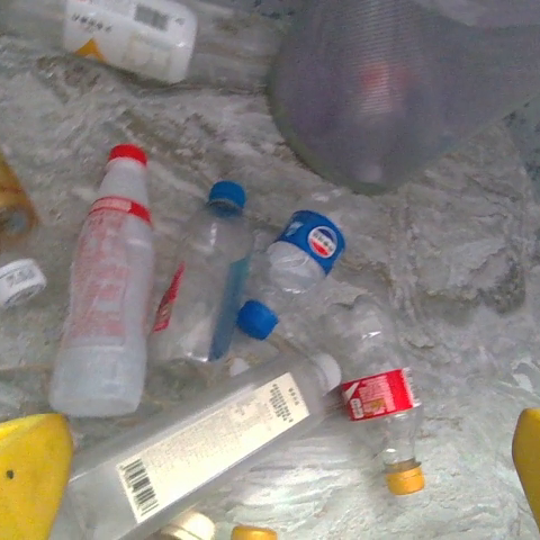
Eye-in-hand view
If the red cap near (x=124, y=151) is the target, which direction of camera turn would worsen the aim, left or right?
Right
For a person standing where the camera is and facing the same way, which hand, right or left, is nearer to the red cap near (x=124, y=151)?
Left
